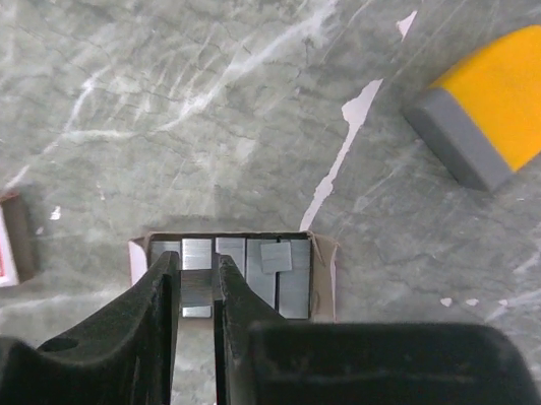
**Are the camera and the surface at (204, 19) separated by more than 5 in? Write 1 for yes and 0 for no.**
1

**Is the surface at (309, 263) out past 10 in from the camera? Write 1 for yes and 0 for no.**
0

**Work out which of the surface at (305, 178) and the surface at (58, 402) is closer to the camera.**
the surface at (58, 402)

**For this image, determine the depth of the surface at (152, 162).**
7.2 in

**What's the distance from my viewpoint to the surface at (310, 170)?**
7.4 in

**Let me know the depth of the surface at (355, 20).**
7.2 in

